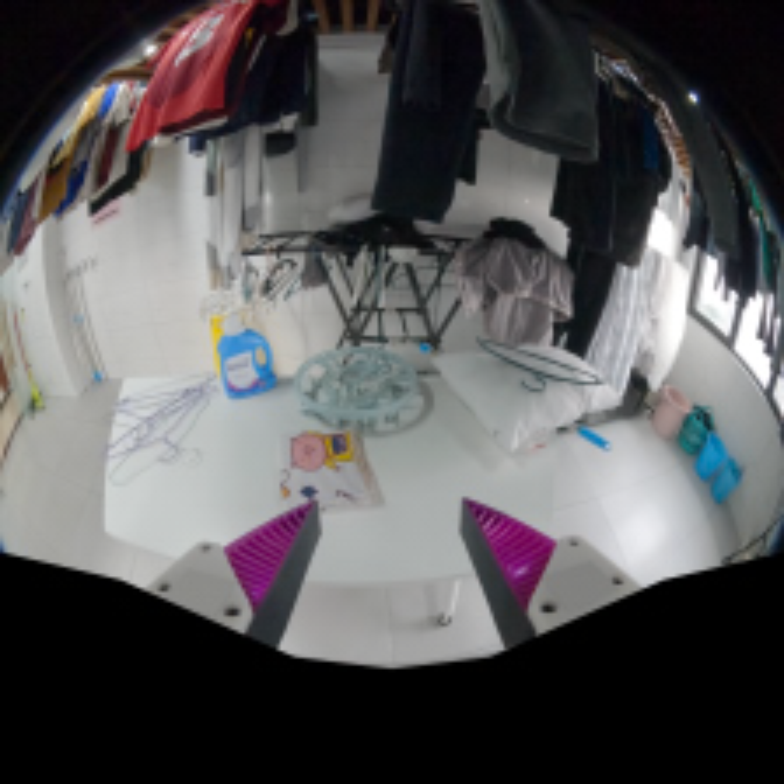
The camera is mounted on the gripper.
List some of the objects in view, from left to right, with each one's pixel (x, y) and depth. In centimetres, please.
1. blue detergent bottle: [239, 348]; 71.5 cm
2. black folding drying rack: [351, 327]; 142.7 cm
3. gray shirt: [519, 292]; 118.2 cm

